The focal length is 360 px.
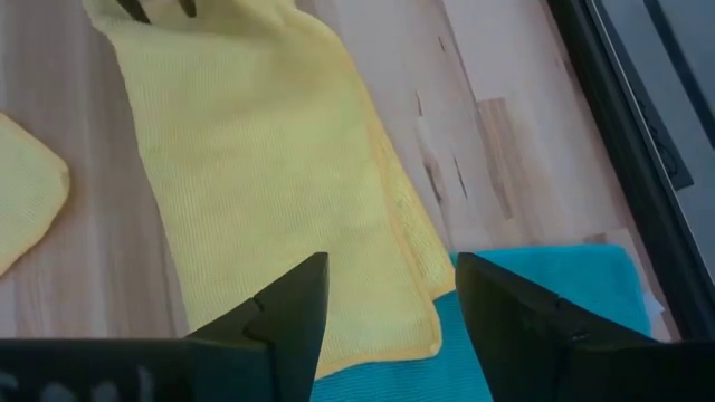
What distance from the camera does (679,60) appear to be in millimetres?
1442

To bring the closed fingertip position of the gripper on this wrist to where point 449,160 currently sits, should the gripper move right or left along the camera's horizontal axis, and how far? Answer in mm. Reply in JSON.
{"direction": "right", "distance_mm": 54}

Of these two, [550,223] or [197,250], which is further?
[550,223]

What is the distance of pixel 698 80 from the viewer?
143.0 cm

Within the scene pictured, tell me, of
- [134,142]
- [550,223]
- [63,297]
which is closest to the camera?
[63,297]

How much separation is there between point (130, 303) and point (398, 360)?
0.159 metres

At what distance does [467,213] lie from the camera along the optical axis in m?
0.250

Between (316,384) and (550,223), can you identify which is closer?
(316,384)

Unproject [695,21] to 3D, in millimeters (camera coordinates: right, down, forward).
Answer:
(1401, -759, 1506)

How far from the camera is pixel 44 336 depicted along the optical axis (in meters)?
0.195

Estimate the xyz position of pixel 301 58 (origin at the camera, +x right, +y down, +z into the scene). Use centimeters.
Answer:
(-4.1, -10.4, 25.9)

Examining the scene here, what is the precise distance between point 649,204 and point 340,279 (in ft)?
0.752

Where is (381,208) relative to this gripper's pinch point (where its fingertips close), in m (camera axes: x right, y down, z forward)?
(0.004, -0.016, 0.132)

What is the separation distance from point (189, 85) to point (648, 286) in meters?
0.349

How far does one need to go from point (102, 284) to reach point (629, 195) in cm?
35.9

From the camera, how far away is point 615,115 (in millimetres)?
272

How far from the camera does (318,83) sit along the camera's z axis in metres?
0.256

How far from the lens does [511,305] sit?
0.243 ft

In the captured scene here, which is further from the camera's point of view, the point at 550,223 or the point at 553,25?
the point at 553,25

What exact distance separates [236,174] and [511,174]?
7.51 inches

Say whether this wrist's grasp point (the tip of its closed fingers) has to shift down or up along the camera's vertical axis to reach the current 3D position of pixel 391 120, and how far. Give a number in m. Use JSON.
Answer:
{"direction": "up", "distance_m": 0.078}

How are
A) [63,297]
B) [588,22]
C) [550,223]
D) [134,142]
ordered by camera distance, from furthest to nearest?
[588,22]
[550,223]
[134,142]
[63,297]

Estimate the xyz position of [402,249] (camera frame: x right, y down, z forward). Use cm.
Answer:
(2.8, 3.0, 23.7)

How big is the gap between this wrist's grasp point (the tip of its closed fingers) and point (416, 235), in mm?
134

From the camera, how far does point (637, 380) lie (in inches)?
1.77

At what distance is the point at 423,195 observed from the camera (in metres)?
0.248

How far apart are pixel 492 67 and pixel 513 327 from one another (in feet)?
0.842
